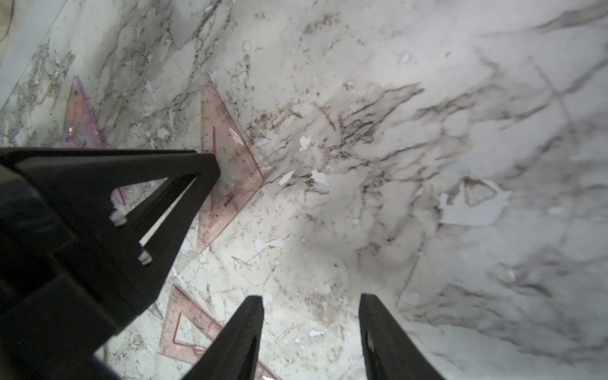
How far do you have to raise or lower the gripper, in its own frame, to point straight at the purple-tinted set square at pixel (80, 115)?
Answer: up 6 cm
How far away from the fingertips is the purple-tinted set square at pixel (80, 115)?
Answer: 27 cm
